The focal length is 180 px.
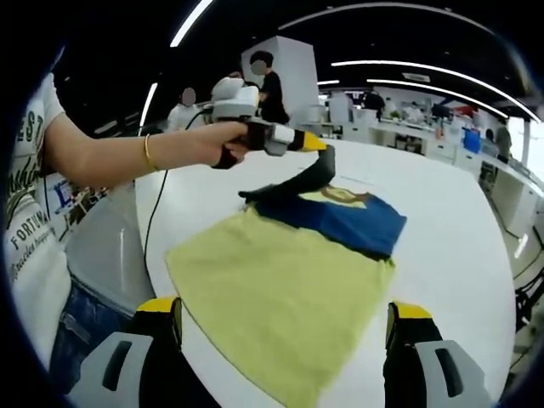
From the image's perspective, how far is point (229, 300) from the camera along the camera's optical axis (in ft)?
0.74

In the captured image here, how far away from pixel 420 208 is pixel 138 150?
56.2cm

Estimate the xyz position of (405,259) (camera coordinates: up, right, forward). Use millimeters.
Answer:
(-67, 203, 237)

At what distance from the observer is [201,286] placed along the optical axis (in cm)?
24.9

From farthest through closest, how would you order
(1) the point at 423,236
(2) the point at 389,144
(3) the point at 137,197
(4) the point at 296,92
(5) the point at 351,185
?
1. (2) the point at 389,144
2. (4) the point at 296,92
3. (3) the point at 137,197
4. (5) the point at 351,185
5. (1) the point at 423,236

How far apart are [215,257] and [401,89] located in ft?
22.77

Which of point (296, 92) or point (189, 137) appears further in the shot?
point (296, 92)

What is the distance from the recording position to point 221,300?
22.5 cm

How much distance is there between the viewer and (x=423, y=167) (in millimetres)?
585

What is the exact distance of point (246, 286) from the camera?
243 mm

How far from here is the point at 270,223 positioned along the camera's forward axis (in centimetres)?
36.3

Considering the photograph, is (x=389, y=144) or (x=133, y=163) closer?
(x=133, y=163)

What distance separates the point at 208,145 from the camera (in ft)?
0.70

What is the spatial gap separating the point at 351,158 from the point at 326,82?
232.78 inches

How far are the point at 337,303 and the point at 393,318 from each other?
0.442 feet

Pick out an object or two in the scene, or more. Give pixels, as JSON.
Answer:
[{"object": "white table", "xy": [459, 246]}]

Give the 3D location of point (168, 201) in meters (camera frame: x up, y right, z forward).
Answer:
(0.064, -0.413, 0.568)

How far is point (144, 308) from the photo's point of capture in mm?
71
